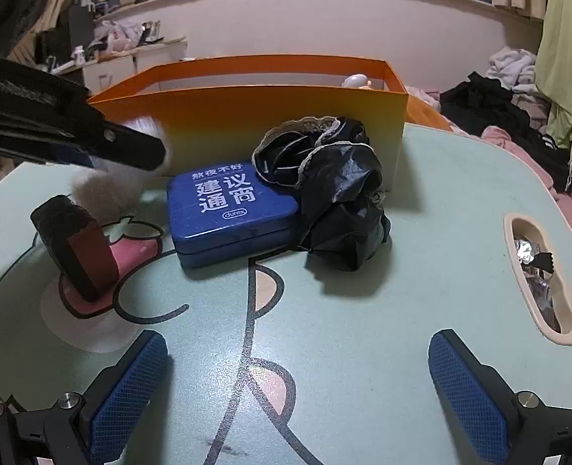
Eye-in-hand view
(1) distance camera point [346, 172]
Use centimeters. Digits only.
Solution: 13.1
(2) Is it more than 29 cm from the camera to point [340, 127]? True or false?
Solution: false
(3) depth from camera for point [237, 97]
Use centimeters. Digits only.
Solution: 17.0
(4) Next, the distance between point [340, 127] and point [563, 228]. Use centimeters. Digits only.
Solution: 18.8
